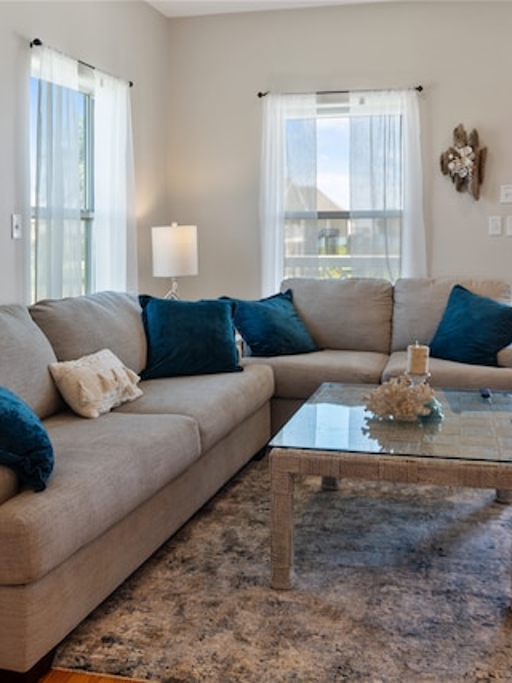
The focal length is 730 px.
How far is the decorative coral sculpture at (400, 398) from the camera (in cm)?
268.4
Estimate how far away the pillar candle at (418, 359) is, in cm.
285.5
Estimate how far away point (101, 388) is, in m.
2.885
